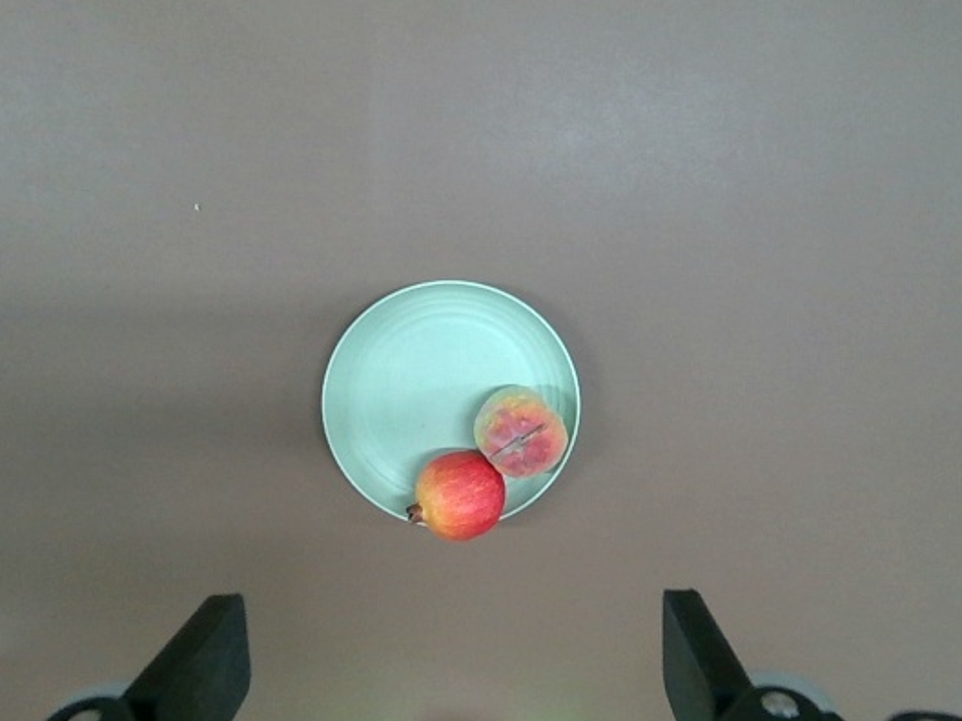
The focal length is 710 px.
<question>Please report the left/right offset of the pinkish-orange fruit at (520, 432) from the gripper. Don't use digits.</question>
<answer>Thirty millimetres right</answer>
<question>In this image, is the red fruit at (458, 505) less than 220 millimetres from the tips of the fingers?</question>
<answer>No</answer>
<question>The pinkish-orange fruit at (520, 432): still ahead of the fingertips after they advance 880 millimetres in the direction they face?</question>
<answer>No</answer>
